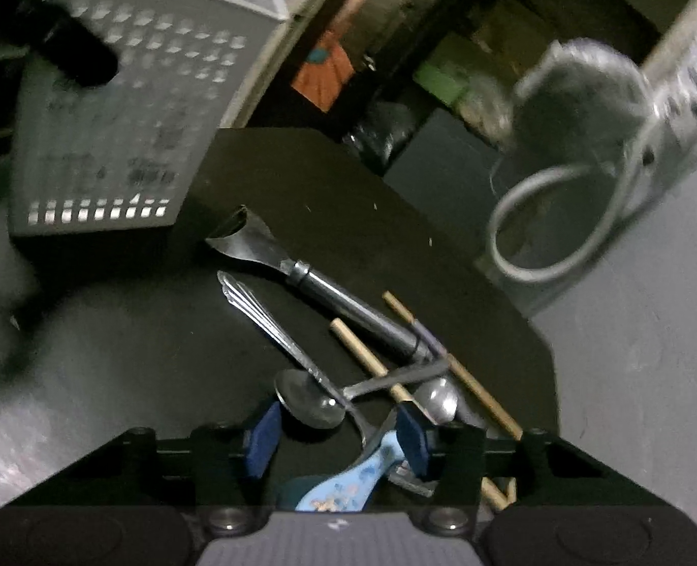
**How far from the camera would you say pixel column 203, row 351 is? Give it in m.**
0.183 metres

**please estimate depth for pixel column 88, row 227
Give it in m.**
0.184 metres

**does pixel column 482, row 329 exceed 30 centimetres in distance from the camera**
Yes

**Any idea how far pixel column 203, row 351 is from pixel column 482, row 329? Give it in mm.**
315 millimetres

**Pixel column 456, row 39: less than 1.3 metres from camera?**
No

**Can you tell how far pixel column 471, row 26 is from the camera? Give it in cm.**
164.1 centimetres

